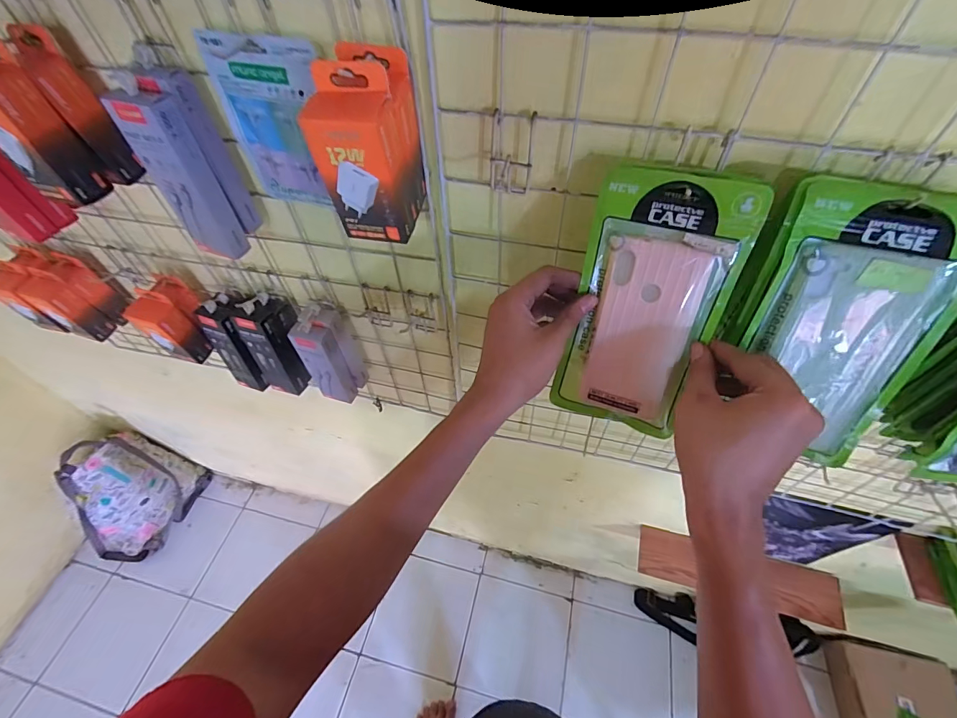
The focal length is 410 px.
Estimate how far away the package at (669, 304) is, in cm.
33.6
